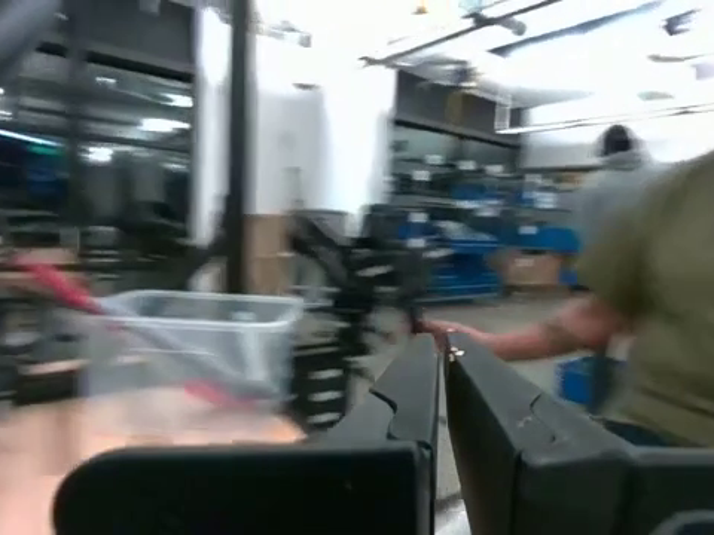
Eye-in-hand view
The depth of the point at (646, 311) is 72.9 cm.
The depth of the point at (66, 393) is 71.1 cm.
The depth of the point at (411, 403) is 7.0 cm.
